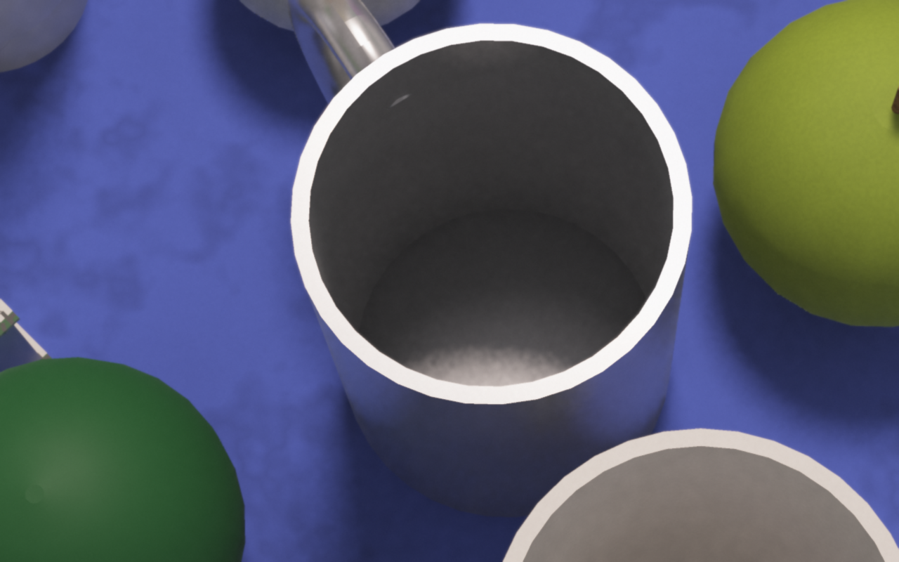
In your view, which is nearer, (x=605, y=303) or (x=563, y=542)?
(x=563, y=542)

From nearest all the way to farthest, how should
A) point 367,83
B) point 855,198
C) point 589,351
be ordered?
point 367,83 → point 855,198 → point 589,351

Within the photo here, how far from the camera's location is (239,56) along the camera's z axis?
524 millimetres

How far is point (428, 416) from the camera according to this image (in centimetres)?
41.5

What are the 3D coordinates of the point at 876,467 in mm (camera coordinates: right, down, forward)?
(88, 38, 490)

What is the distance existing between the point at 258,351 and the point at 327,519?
39mm

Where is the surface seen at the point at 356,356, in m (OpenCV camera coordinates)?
(-0.016, 0.013, 0.403)

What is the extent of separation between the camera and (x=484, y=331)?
1.636 feet

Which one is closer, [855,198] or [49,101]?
[855,198]

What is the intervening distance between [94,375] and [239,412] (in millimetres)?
58

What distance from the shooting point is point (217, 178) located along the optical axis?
51.6 centimetres

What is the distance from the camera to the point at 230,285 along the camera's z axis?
50.9 cm

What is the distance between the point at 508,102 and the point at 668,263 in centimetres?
5.8

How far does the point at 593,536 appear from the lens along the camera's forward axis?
0.428 metres

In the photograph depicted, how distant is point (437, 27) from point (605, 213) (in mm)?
67

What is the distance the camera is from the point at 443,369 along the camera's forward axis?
497 mm

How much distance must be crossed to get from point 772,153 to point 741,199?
0.013 meters

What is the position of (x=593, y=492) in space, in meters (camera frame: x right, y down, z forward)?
(0.025, 0.036, 0.408)

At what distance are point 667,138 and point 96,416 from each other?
0.117m

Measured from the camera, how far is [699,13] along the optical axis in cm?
52.1

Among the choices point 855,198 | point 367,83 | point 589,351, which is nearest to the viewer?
point 367,83

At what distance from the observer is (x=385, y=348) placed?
49.9 cm
